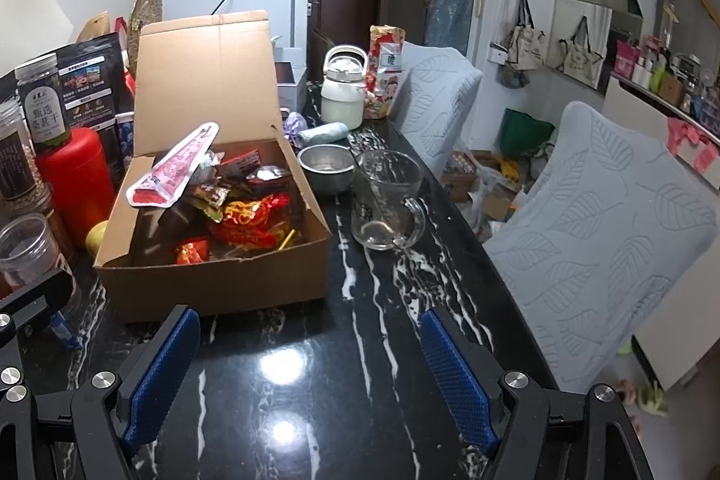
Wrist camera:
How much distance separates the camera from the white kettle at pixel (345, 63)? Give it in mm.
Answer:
It's about 688 millimeters away.
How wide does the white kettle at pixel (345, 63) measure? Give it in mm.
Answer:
Looks like 94 millimeters.
